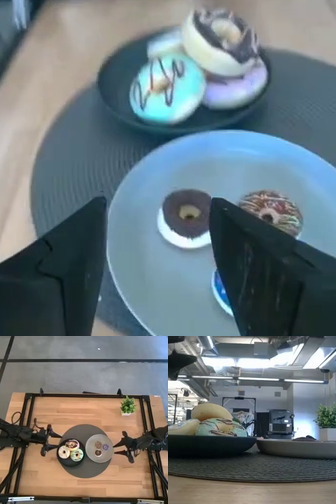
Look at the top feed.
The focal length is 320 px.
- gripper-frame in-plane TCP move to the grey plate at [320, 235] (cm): 12.9 to the right; 7.7 down
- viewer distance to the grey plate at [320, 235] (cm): 23.8
